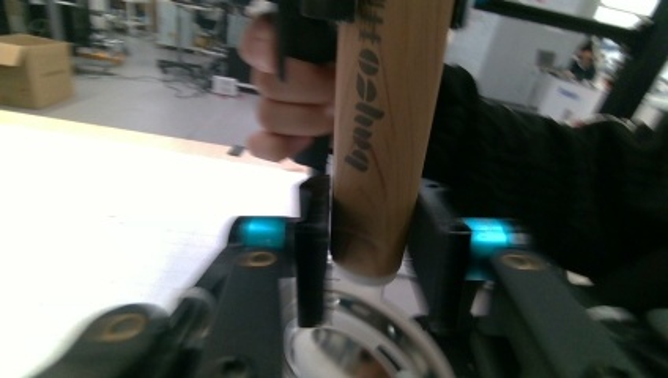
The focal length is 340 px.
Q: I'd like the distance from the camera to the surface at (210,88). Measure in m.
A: 3.322 meters
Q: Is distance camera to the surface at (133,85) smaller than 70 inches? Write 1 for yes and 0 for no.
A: 0
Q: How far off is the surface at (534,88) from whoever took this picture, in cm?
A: 343.4 centimeters
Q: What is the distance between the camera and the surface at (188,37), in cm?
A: 389.4 centimeters
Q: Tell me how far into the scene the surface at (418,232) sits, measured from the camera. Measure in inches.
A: 3.5 inches
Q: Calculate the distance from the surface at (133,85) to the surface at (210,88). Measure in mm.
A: 663 millimeters
